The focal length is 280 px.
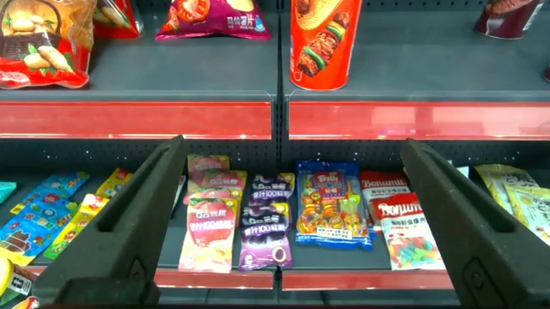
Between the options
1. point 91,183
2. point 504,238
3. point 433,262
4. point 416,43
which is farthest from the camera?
point 91,183

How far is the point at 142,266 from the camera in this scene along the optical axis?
8.5cm

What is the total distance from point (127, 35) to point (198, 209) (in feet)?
1.229

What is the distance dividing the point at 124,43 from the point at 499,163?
94.8 centimetres

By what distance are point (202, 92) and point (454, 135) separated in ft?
0.879

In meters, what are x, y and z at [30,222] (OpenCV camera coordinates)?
(-0.595, 0.148, 0.667)

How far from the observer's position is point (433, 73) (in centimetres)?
32.4

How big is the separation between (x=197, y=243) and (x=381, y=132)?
1.527ft

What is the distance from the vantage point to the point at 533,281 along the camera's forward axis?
6.6cm

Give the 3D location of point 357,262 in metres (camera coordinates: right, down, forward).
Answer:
(0.168, 0.213, 0.587)

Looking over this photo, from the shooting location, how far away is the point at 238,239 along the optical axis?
0.615m

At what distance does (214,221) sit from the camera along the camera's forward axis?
0.618 metres

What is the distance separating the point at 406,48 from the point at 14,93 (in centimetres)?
47.5

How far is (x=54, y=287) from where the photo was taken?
0.064 m

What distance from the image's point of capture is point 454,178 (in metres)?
0.099

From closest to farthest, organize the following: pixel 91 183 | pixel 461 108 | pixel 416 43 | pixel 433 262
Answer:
1. pixel 461 108
2. pixel 416 43
3. pixel 433 262
4. pixel 91 183

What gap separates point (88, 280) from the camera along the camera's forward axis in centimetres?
6.6

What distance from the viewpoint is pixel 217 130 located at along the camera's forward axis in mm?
292

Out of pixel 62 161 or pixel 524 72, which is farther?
pixel 62 161

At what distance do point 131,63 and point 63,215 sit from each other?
0.536m

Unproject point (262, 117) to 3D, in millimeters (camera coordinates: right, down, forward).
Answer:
(-15, -45, 288)

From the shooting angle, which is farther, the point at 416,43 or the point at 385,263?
the point at 385,263

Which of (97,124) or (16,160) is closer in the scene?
(97,124)
